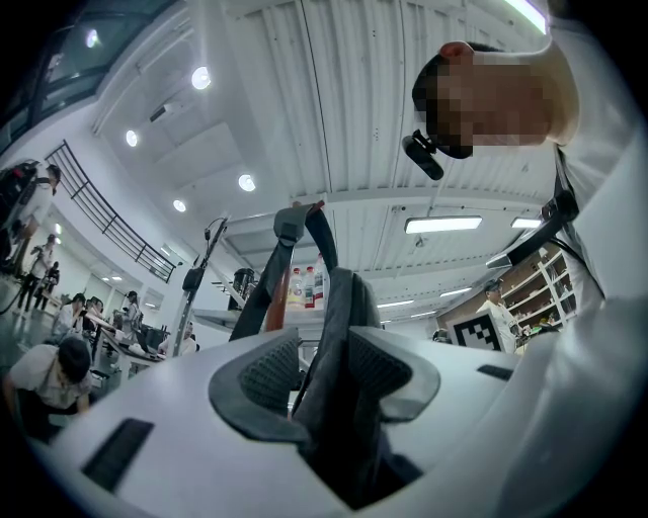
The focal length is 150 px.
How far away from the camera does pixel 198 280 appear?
0.48m

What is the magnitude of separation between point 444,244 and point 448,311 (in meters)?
3.19

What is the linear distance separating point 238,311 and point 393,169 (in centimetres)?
185.1

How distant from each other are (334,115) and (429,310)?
5564 millimetres

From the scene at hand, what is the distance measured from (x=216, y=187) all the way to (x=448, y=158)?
2946mm

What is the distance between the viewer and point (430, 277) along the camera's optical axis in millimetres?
3423

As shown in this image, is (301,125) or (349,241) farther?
(349,241)

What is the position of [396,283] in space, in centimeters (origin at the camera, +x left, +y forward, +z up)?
(-180.5, 358.9, -65.9)

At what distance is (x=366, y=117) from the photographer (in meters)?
1.04

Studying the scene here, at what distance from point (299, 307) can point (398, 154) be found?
170.8 centimetres

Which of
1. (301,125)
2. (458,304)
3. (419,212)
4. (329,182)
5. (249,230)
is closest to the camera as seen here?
(249,230)

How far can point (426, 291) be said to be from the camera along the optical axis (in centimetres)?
407.7

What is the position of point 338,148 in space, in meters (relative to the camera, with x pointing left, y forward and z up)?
(-0.139, 1.284, 1.054)

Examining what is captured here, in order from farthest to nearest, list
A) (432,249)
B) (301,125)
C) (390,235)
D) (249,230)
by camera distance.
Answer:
1. (432,249)
2. (390,235)
3. (301,125)
4. (249,230)

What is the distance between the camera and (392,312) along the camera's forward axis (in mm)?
4328

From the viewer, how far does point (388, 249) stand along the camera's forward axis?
2653mm

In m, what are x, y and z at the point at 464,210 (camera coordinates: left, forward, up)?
(-2.169, 1.825, 0.725)

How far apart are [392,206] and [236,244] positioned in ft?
6.12

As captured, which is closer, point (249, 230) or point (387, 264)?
point (249, 230)

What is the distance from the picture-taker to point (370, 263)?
302.7 cm

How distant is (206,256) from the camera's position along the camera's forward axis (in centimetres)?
57.0

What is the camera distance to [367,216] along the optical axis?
2.01m

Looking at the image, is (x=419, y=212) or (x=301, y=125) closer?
(x=301, y=125)
